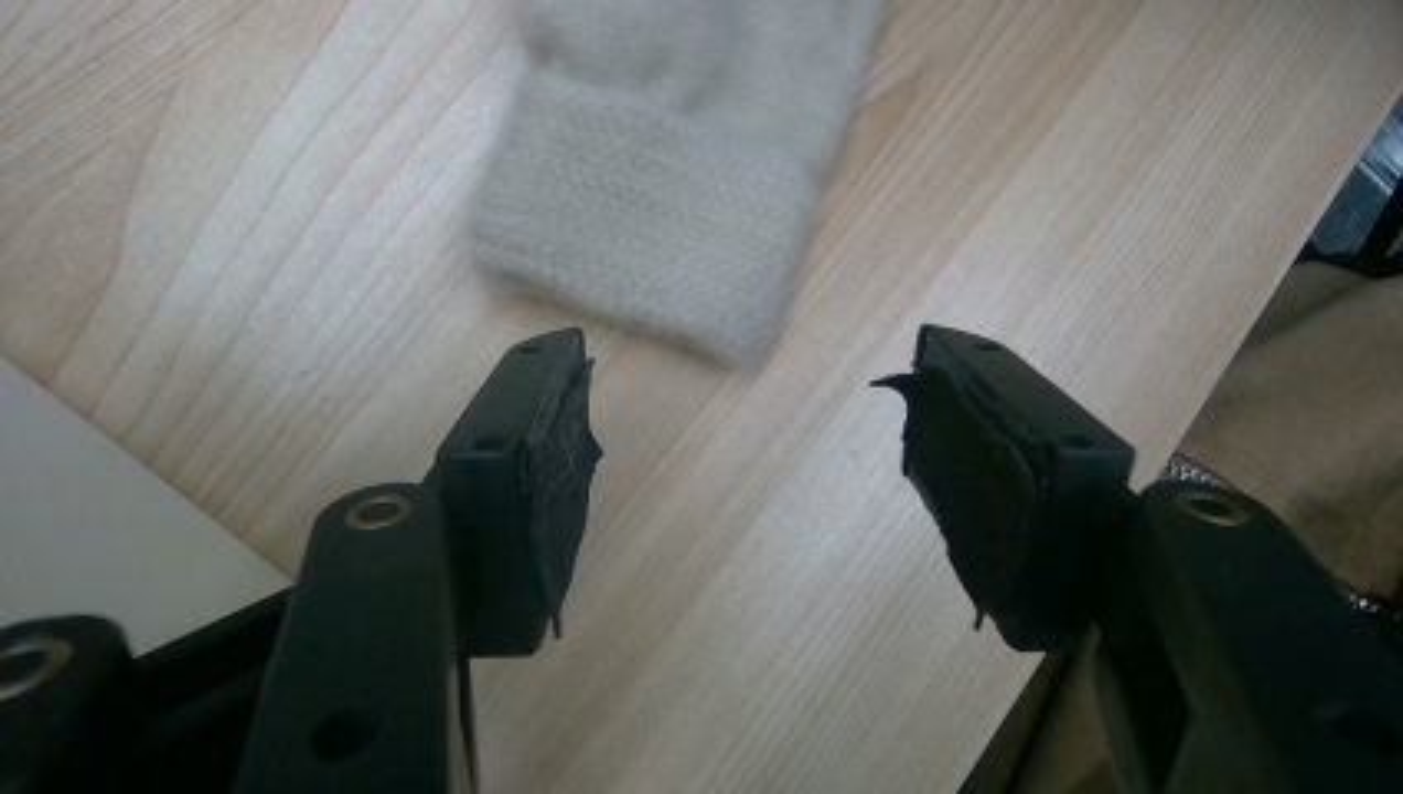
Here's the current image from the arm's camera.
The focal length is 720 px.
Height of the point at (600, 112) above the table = 1.6cm.
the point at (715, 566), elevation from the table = 0.0cm.
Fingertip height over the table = 7.4cm.
